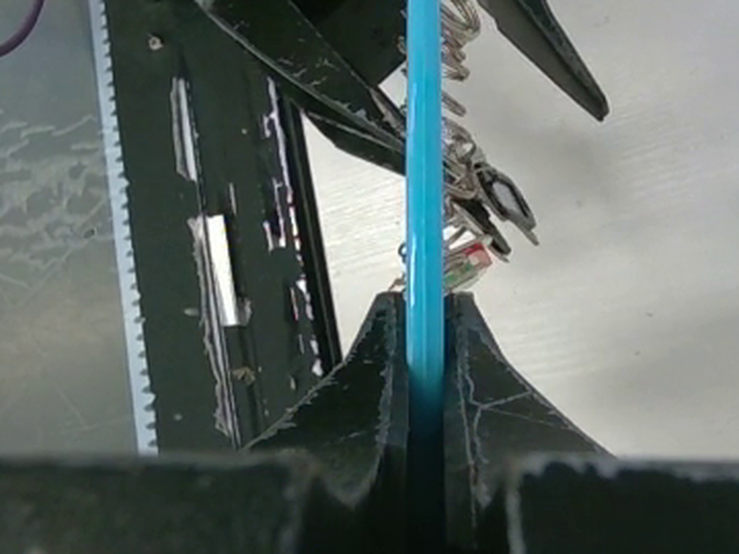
(1) Estimate, in the real 3D scene, the distance from the surface at x=257, y=423 to the surface at x=278, y=370. Answer in inches.
Solution: They're about 1.3 inches apart.
(2) Estimate the distance from the camera to the surface at x=278, y=370. Answer in inches.
Solution: Roughly 18.8 inches from the viewpoint.
(3) Now find how far the surface at x=13, y=128 is from the surface at x=349, y=405. Answer in inches.
Solution: Approximately 21.8 inches.
(4) From the camera, how far is the surface at x=592, y=345? Answer in inches.
Solution: The camera is 16.3 inches from the surface at x=592, y=345.
(5) which one closer to camera, the surface at x=13, y=128 or the surface at x=257, y=423?
Solution: It's the surface at x=257, y=423.
(6) What's the 3D distance the surface at x=364, y=187 to the surface at x=592, y=345? Answer in inches.
Solution: It comes to 6.3 inches.
(7) Which has the larger depth value, the surface at x=349, y=405 or the surface at x=664, y=70?
Solution: The surface at x=664, y=70 lies farther out.
(8) Camera-to-surface at x=364, y=187 range? Answer in inches.
Solution: Somewhere near 18.6 inches.
